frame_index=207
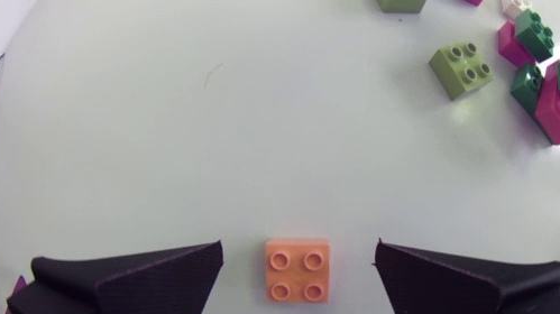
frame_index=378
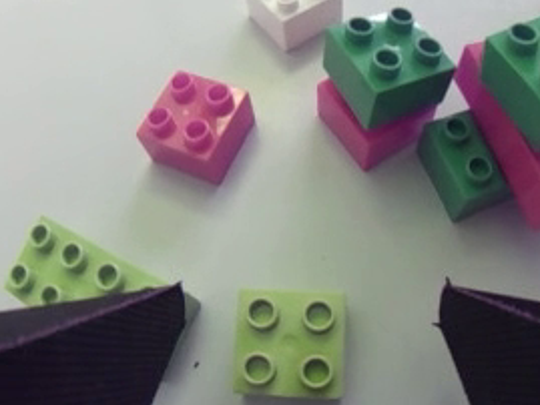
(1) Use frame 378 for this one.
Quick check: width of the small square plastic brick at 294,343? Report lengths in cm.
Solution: roughly 3.0 centimetres
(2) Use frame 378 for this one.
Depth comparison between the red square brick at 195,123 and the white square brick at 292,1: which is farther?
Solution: the white square brick
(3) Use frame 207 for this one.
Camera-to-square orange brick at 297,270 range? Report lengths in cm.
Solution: roughly 11.8 centimetres
